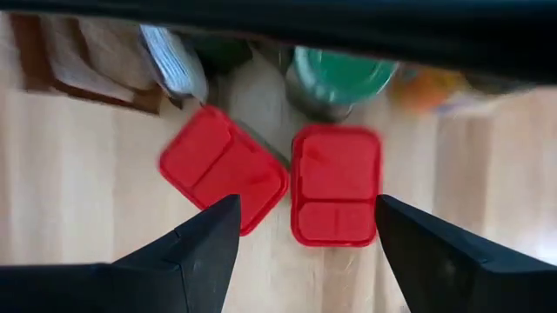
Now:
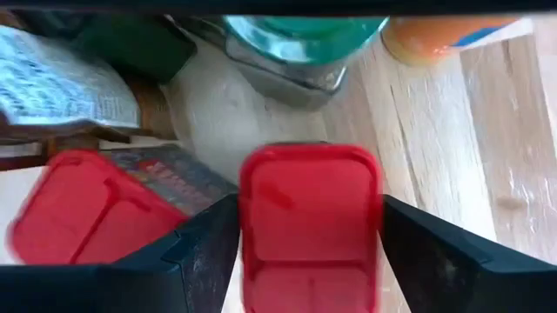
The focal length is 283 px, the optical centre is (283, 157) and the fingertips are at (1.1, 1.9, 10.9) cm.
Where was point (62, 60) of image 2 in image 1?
[178, 49]
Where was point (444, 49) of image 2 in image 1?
[425, 111]
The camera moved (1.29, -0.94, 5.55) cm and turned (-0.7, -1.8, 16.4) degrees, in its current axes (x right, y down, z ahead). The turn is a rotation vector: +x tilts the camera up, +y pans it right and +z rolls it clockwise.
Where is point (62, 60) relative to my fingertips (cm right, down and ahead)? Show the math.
Same point in image 1: (178, 49)
Lens distortion: small
Corrected for the turn = (178, 49) rotated by (0.7, 1.8, -16.4) degrees = (161, 79)
Disparity in x = 161 − 62 = 99 px
Pixels from centre = 161 − 283 = -122 px
Depth = (focal length × move right − pixels from centre × move ahead) ÷ disparity = (283 × 1.29 − (-122) × 5.55) ÷ 99 = (365.07 − (-677.1)) ÷ 99 = 1042.17 ÷ 99 = 10.5 cm
Right of the camera = (x − centre x) × depth ÷ focal length = (62 − 283) × 10.5 ÷ 283 = -8.2 cm
Down from the camera = (y − centre y) × depth ÷ focal length = (60 − 157) × 10.5 ÷ 283 = -3.6 cm
From the fingertips = (right, down, depth) − fingertips = (-8.2, -3.6, 10.5) − (1.1, 1.9, 10.9) = (-9.3, -5.5, -0.4) cm
Between the fingers? no
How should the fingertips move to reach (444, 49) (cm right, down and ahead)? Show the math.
Same point in image 1: (425, 111)
Lens distortion: small
Corrected for the turn = (425, 111) rotated by (0.7, 1.8, -16.4) degrees = (417, 66)
Disparity in x = 417 − 444 = -27 px
Pixels from centre = 417 − 283 = 134 px
Depth = (focal length × move right − pixels from centre × move ahead) ÷ disparity = (283 × 1.29 − 134 × 5.55) ÷ (-27) = (365.07 − 743.7) ÷ (-27) = -378.63 ÷ (-27) = 14.0 cm
Right of the camera = (x − centre x) × depth ÷ focal length = (444 − 283) × 14.0 ÷ 283 = 8.0 cm
Down from the camera = (y − centre y) × depth ÷ focal length = (49 − 157) × 14.0 ÷ 283 = -5.3 cm
From the fingertips = (right, down, depth) − fingertips = (8.0, -5.3, 14.0) − (1.1, 1.9, 10.9) = (6.9, -7.2, 3.1) cm
Between the fingers? no
